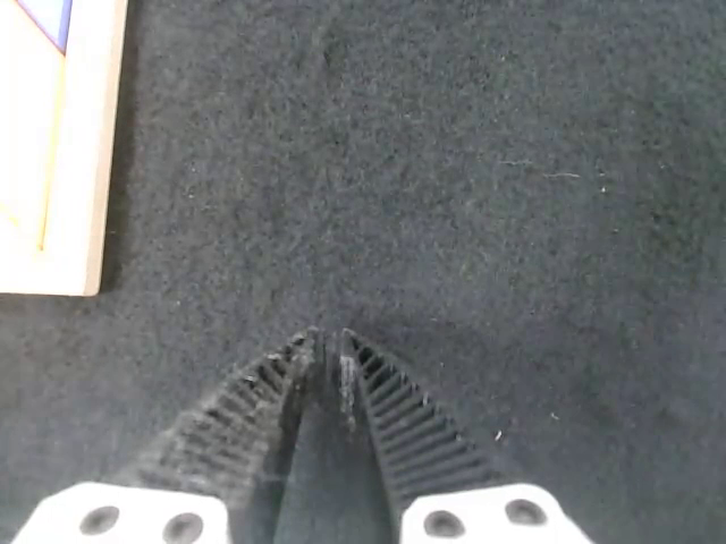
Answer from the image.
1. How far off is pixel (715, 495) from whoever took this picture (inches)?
The camera sees pixel (715, 495) at a depth of 5.3 in.
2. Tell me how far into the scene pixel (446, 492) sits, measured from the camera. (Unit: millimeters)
Pixel (446, 492) sits 78 mm from the camera.
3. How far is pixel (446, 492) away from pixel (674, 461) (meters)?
Pixel (446, 492) and pixel (674, 461) are 0.092 m apart.
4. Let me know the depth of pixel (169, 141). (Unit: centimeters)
The range from the camera to pixel (169, 141) is 13.4 cm.
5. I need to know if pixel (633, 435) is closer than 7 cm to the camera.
no
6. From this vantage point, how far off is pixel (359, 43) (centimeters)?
Pixel (359, 43) lies at roughly 13.9 cm from the camera.
